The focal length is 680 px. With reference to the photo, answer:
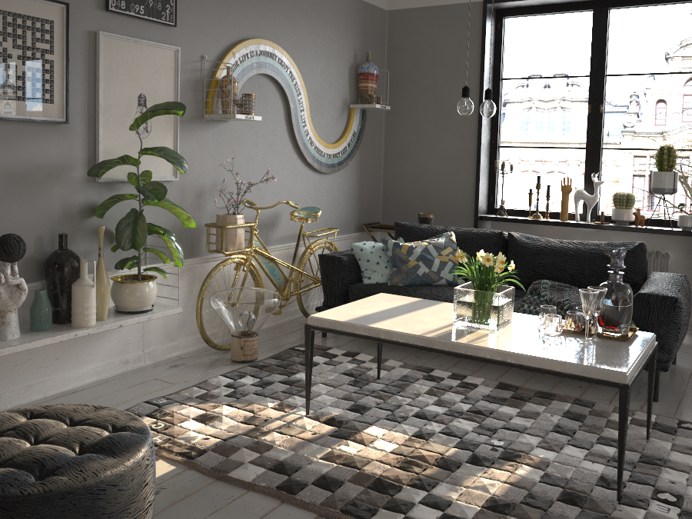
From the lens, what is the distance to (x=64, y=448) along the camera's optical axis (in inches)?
85.3

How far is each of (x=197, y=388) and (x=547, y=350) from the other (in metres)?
1.86

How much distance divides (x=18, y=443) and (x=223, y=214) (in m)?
2.26

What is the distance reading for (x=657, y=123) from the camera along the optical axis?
32.9 metres

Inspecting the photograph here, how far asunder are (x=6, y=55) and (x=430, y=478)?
105 inches

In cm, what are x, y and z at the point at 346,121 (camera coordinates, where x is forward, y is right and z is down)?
(571, 0, -117)

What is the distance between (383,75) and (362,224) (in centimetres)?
140

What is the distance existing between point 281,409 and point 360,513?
1032mm

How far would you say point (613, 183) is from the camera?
34343mm

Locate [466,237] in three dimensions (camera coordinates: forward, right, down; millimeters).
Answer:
(4778, 847, -153)

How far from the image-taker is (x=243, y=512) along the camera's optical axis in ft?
8.19

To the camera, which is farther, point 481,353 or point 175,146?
point 175,146

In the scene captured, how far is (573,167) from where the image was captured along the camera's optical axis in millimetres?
35286

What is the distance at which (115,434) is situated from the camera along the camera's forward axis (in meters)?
2.27

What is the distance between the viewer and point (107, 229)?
378 cm

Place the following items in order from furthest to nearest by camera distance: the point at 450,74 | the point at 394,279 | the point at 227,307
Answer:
1. the point at 450,74
2. the point at 394,279
3. the point at 227,307

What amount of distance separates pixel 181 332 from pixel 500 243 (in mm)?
2208

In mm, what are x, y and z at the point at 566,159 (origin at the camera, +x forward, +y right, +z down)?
(35428, 11624, -5267)

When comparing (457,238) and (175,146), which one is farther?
(457,238)

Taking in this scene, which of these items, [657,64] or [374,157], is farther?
[657,64]

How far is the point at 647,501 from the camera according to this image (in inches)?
102

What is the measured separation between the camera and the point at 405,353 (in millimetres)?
4497

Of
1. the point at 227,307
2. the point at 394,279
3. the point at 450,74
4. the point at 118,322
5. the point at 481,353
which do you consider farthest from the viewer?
the point at 450,74
